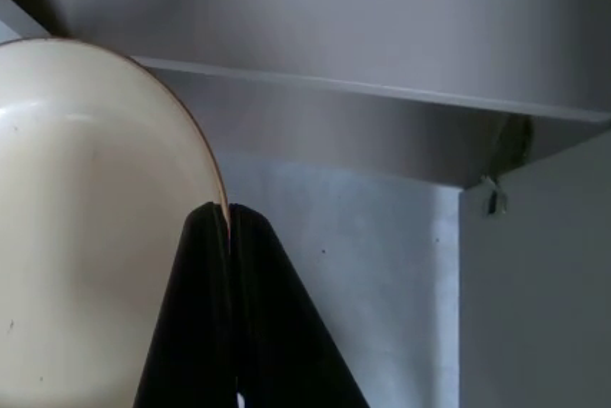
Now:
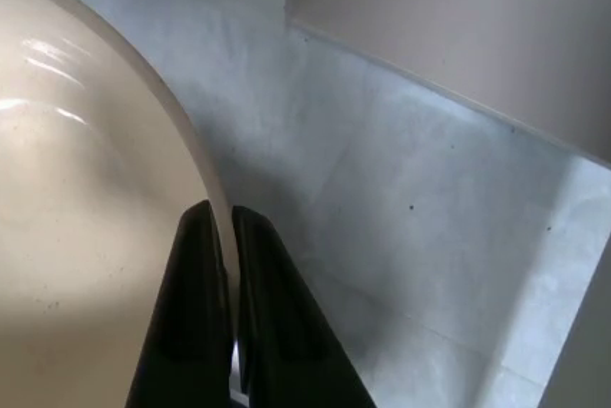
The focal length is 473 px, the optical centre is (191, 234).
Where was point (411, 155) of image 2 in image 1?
[310, 211]
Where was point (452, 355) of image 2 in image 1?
[398, 367]
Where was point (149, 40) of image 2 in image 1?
hidden
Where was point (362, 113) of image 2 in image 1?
[263, 189]
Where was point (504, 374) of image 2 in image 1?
[448, 374]
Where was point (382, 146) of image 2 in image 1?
[286, 210]
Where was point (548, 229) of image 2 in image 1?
[436, 242]
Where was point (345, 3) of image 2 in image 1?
[211, 120]
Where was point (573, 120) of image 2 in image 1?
[398, 160]
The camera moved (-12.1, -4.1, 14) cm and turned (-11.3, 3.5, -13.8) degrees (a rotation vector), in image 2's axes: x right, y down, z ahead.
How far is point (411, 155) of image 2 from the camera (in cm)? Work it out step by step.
Same point in image 1: (310, 211)
Lens distortion: small
With the camera's turn undone = (310, 211) rotated by (11.3, -3.5, 13.8) degrees = (296, 144)
Disparity in x = 296 - 411 = -115 px
Pixels from centre = 296 - 191 = 105 px
Depth = (focal length * move right - pixels from centre * move ahead) / disparity = (473 * (-12.1) - 105 * 14) / (-115) = (-5723.3 - 1470) / (-115) = -7193.3 / (-115) = 62.6 cm
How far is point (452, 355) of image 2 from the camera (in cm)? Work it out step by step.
Same point in image 1: (398, 367)
Lens distortion: small
With the camera's turn undone = (398, 367) rotated by (11.3, -3.5, 13.8) degrees = (332, 308)
Disparity in x = 332 - 452 = -120 px
Pixels from centre = 332 - 191 = 141 px
Depth = (focal length * move right - pixels from centre * move ahead) / disparity = (473 * (-12.1) - 141 * 14) / (-120) = (-5723.3 - 1974) / (-120) = -7697.3 / (-120) = 64.1 cm
